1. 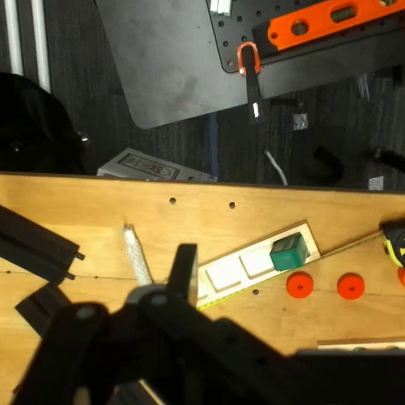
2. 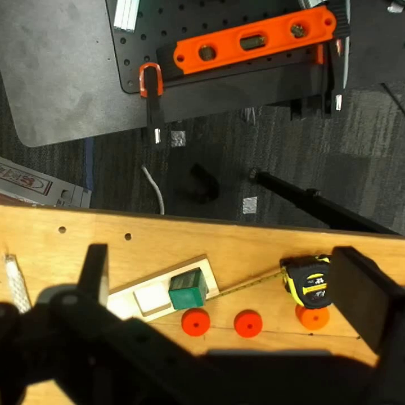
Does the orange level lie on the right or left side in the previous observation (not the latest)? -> Right.
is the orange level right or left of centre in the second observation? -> Right.
